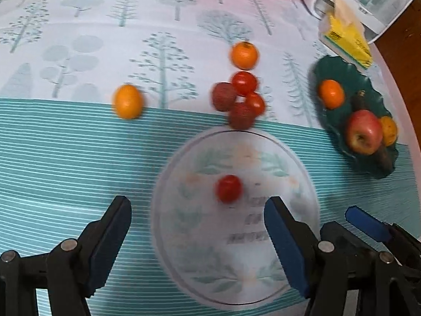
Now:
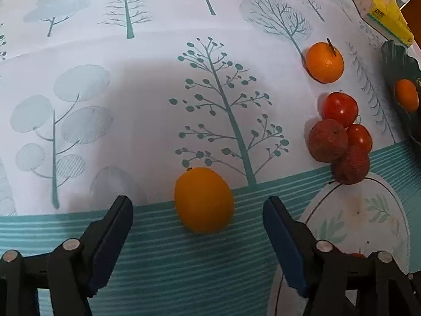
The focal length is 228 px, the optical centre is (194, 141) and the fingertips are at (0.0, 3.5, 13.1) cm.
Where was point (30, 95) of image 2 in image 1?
[57, 44]
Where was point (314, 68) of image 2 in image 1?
[232, 57]
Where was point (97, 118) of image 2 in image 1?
[90, 61]
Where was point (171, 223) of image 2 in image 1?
[110, 114]
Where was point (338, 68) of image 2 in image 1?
[252, 58]
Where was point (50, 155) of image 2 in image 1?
[59, 73]
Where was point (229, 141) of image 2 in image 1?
[156, 84]
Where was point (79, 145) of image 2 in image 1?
[77, 71]
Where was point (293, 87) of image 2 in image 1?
[214, 66]
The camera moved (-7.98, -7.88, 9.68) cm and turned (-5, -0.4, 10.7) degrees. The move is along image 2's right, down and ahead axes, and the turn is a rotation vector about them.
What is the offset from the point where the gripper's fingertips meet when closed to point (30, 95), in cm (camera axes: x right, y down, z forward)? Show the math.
In image 1: (57, 44)
Lens distortion: too large to triangulate
Estimated depth ≈ 13.7 cm
Right of the camera ≈ -12.4 cm
Down from the camera ≈ -3.5 cm
From the fingertips = (right, down, depth) - fingertips = (-12.4, -3.5, 13.7) - (0.0, 3.5, 13.1) = (-12.4, -7.0, 0.6) cm
Would the fingertips close on that exact spot? no
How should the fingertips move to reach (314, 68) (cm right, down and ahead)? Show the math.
In image 1: (232, 57)
Lens distortion: too large to triangulate
Estimated depth ≈ 17.8 cm
Right of the camera ≈ 10.8 cm
Down from the camera ≈ -6.6 cm
From the fingertips = (right, down, depth) - fingertips = (10.8, -6.6, 17.8) - (0.0, 3.5, 13.1) = (10.8, -10.1, 4.7) cm
Would the fingertips close on that exact spot? no
